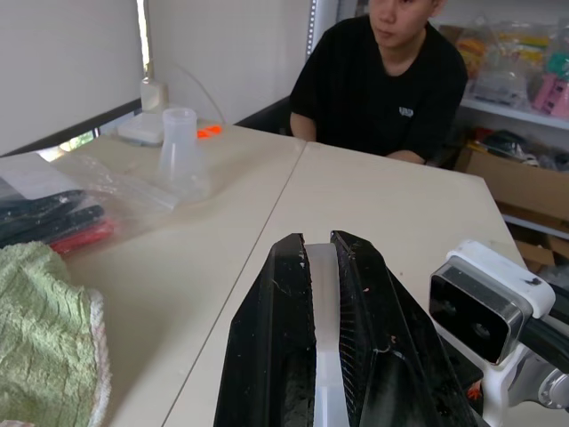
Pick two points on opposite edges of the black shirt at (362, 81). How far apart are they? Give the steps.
Actual size ≈ 44.1 cm
Edges: (304, 69), (459, 101)
Size in the image = √((459 - 304)² + (101 - 69)²) = 158 px
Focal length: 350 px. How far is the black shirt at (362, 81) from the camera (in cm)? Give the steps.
Depth = focal length × actual size / size in the image = 350 × 44.1 / 158 = 97.7 cm
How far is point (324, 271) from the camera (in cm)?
8.8
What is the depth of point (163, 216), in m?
0.50
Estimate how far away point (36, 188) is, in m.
0.40
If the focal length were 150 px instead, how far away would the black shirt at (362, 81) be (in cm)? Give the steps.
Depth = focal length × actual size / size in the image = 150 × 44.1 / 158 = 41.9 cm
